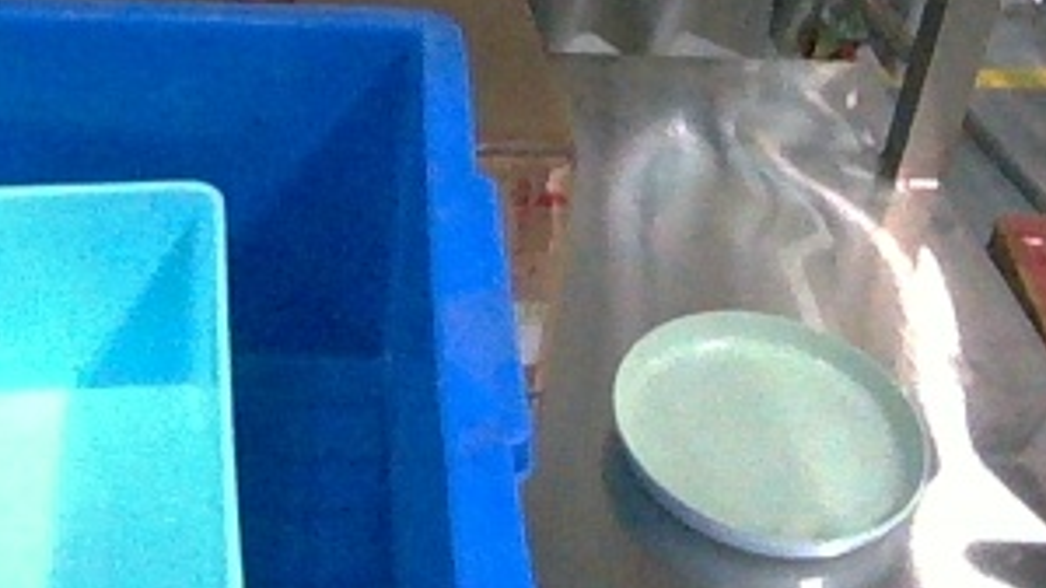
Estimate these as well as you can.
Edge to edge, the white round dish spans nineteen centimetres.
